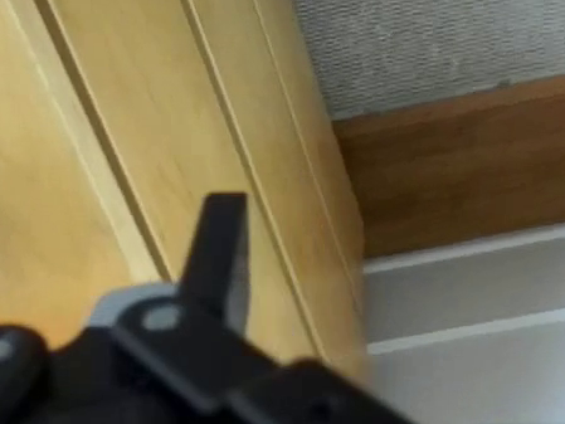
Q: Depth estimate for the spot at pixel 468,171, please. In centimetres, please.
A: 128.9cm
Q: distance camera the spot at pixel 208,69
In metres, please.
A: 0.683m
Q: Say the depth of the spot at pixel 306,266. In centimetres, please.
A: 86.6cm
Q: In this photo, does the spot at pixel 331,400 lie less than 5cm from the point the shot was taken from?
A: nope
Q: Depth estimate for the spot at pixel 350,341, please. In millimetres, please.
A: 1012mm
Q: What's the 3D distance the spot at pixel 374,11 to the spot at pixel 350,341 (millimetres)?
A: 434mm
